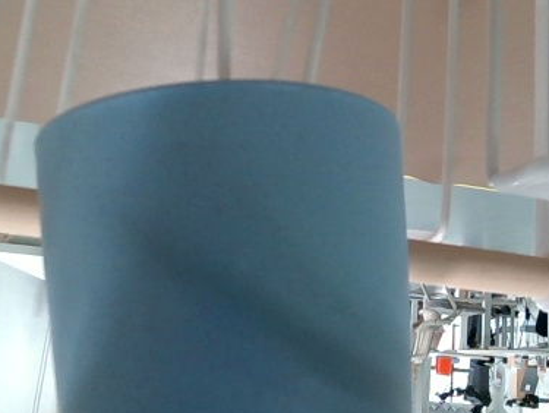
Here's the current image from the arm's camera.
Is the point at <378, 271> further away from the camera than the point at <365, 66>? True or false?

False

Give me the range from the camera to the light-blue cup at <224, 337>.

0.088 m

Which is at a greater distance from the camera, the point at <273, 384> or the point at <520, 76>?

The point at <520, 76>

